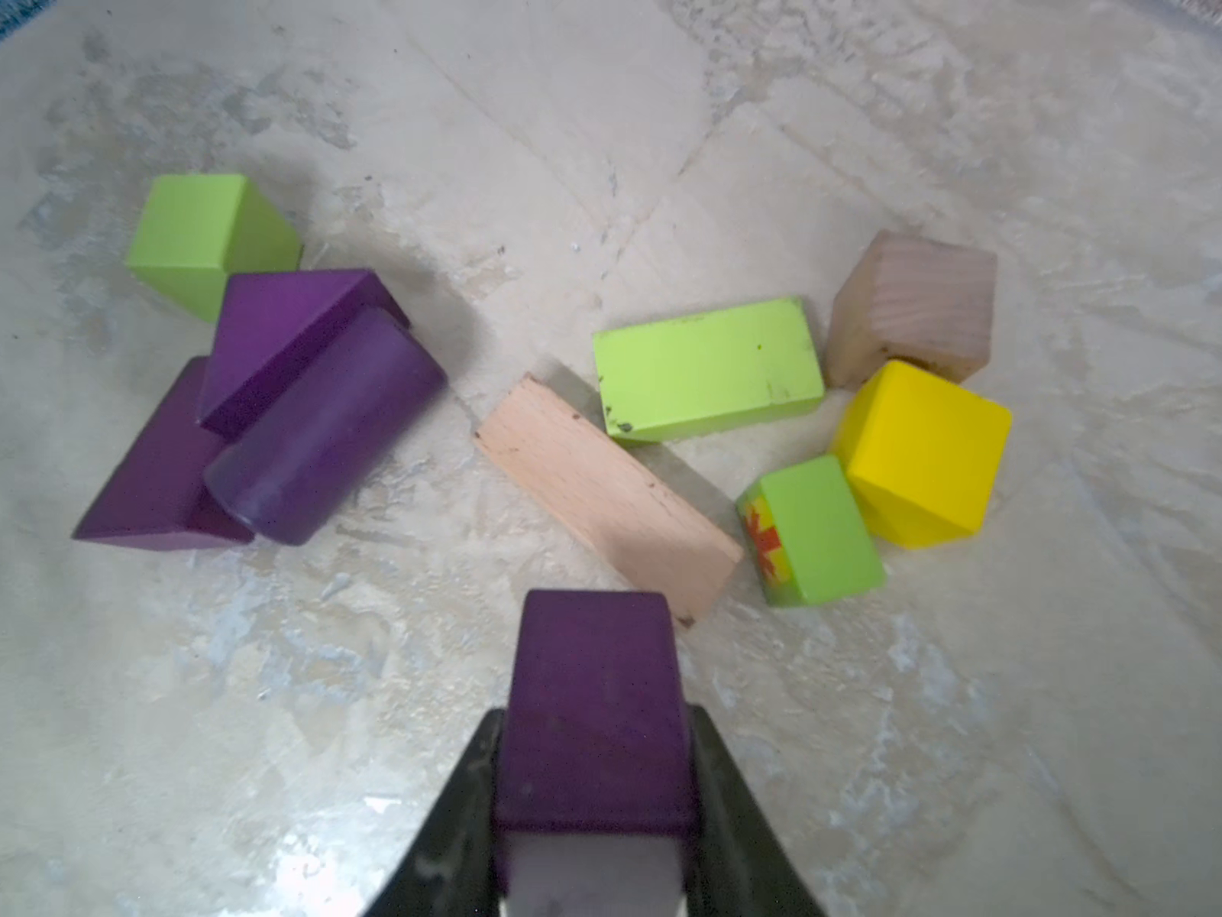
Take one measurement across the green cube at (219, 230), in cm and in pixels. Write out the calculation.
Real span: about 4.0 cm
Edge pixels: (156, 289), (260, 192)
Span in the image = sqrt((260 - 156)^2 + (289 - 192)^2) = 142 px
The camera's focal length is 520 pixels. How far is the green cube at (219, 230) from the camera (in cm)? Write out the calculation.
Distance from the camera = focal length * real span / span in the image = 520 * 4.0 / 142 = 14.6 cm
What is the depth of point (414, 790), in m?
0.13
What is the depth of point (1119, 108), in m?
0.18
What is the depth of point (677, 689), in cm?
8.8
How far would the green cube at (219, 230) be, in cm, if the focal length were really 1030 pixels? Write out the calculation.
Distance from the camera = focal length * real span / span in the image = 1030 * 4.0 / 142 = 29.0 cm
